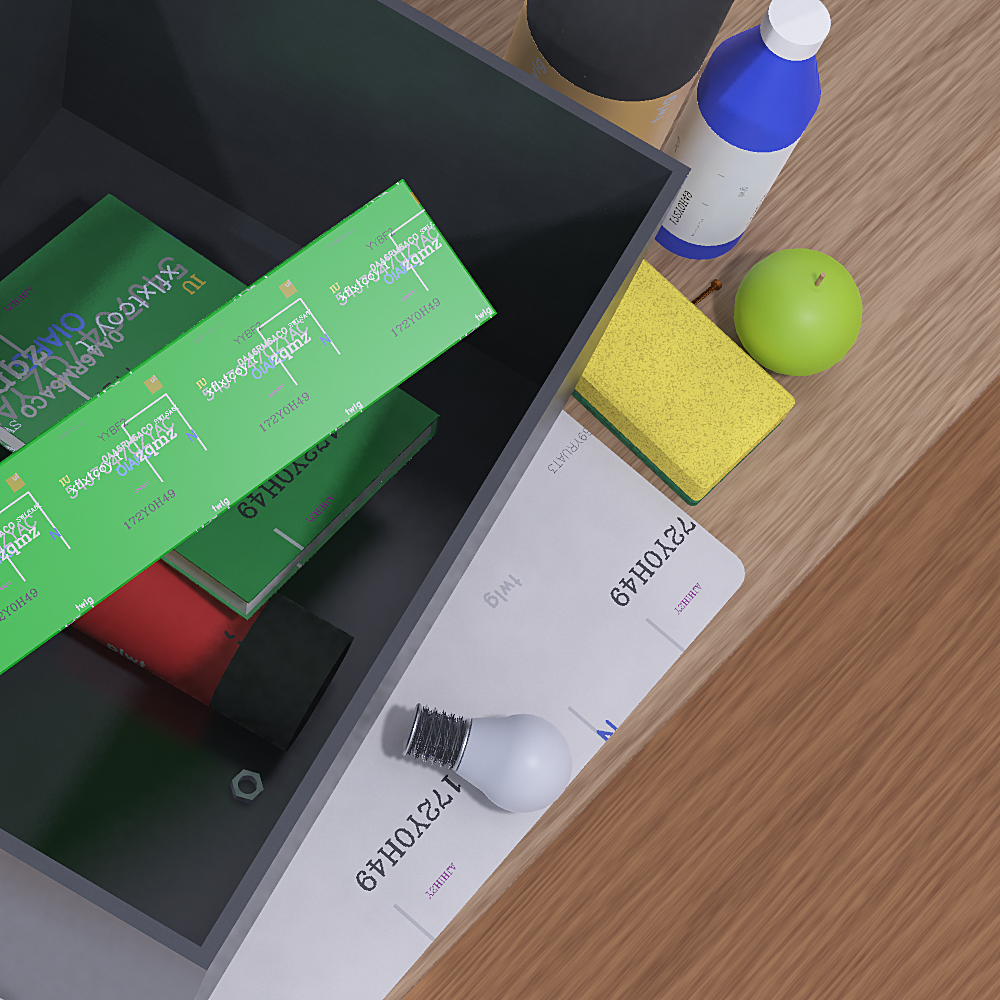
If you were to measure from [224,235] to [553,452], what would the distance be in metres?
0.196

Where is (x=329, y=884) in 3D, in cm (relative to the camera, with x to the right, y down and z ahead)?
(-7.7, 17.3, 114.0)

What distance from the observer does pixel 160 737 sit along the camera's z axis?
114.8cm

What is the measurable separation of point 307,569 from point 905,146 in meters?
0.424

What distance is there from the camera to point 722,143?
1.223 metres

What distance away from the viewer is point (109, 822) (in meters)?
1.128

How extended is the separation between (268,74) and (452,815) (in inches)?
13.80

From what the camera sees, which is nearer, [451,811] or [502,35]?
[451,811]

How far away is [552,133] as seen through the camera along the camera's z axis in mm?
1087

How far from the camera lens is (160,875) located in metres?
1.123

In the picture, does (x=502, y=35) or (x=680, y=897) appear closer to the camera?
(x=502, y=35)

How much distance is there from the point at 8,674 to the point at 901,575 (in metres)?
1.041

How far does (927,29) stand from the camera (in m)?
1.410

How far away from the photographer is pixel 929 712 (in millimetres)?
1988

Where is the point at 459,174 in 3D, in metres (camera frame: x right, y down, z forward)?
(-0.018, -0.148, 1.147)

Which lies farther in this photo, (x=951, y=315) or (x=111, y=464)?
(x=951, y=315)

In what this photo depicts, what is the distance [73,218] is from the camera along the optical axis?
1.245m
